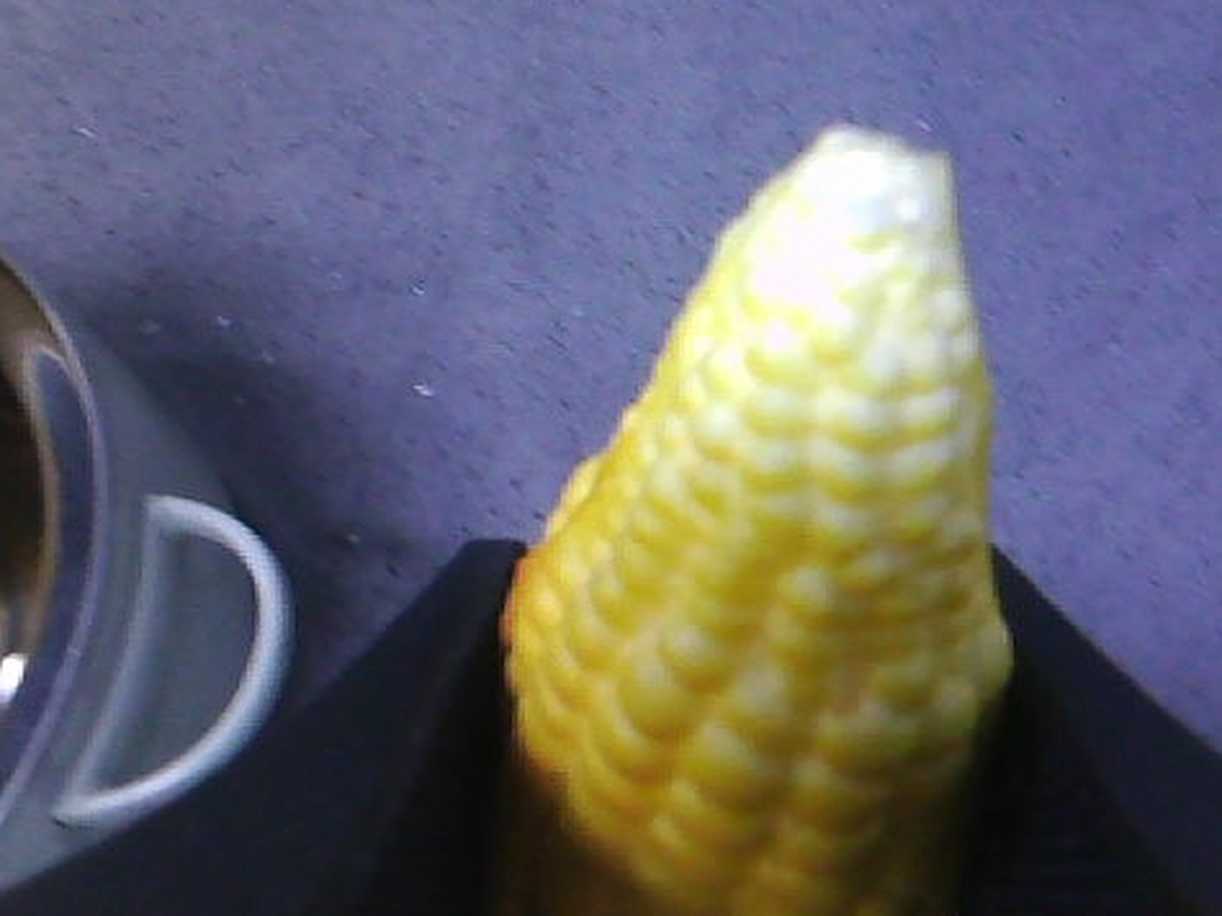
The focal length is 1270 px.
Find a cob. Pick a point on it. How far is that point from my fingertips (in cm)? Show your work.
Where the fingertips would meet: at (731, 636), depth ≈ 12.0 cm
Cob: at (755, 629), depth ≈ 8.6 cm
Forward = object depth - fingertip depth = 8.6 - 12.0 = -3.4 cm
Right of the fingertips ≈ 0.2 cm
Down from the fingertips ≈ -0.9 cm
Straight-line distance = √(forward² + right² + down²) = √((-3.4)² + 0.2² + (-0.9)²) = 3.5 cm
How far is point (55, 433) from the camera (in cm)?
29.6
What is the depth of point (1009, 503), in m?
0.45
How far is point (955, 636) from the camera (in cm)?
9.0
